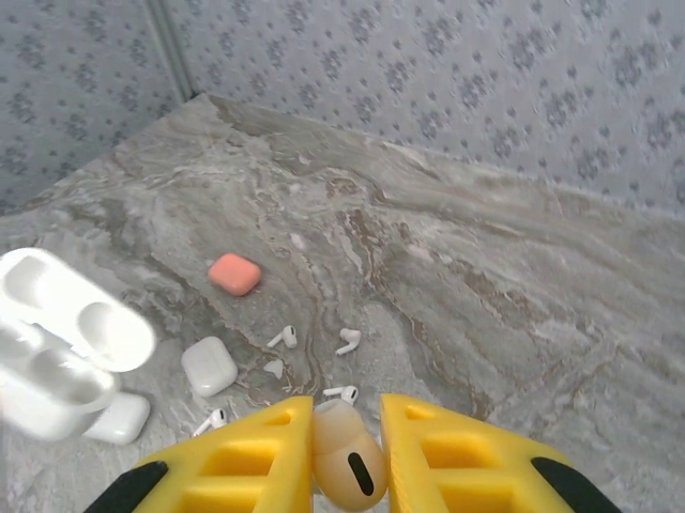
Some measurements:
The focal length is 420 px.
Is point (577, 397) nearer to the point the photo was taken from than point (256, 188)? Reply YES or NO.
YES

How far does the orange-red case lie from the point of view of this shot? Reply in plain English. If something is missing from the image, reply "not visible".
The depth is 48.5 centimetres.

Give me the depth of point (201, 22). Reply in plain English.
Looks like 76.4 centimetres.

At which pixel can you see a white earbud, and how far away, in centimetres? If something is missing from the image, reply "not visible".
(345, 463), 8.4 centimetres

